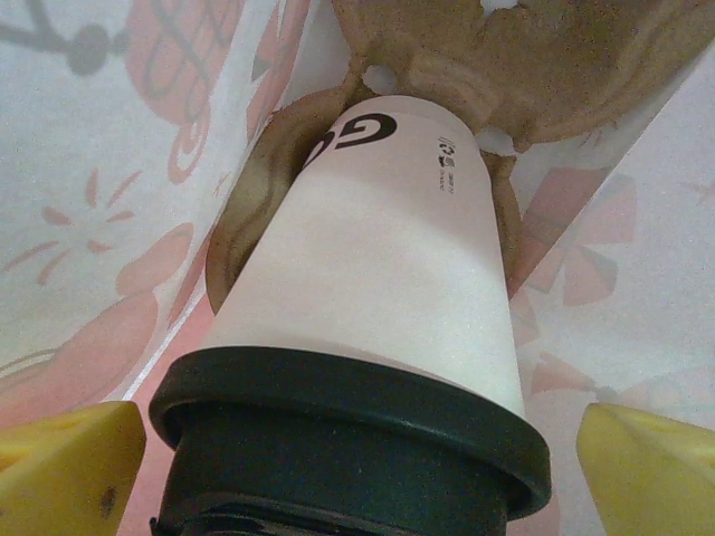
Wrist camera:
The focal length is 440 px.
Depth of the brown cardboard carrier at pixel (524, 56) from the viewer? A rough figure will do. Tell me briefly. Roughly 6 inches from the viewpoint.
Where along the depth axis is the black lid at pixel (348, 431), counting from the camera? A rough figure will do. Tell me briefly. Depth: 3 inches.
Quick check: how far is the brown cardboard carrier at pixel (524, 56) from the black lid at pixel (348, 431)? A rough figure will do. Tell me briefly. Just about 6 inches.
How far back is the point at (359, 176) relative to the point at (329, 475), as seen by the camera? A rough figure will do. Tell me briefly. by 2 inches
